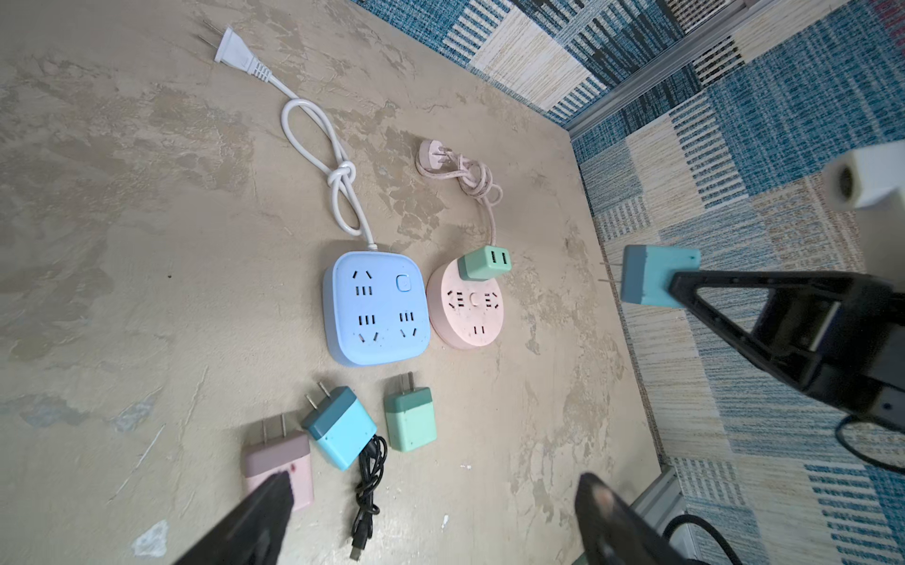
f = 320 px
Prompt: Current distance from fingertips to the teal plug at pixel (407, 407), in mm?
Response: Approx. 202 mm

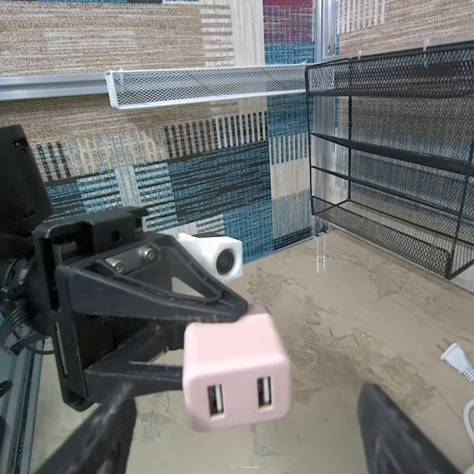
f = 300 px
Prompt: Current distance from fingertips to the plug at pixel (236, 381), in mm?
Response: Approx. 15 mm

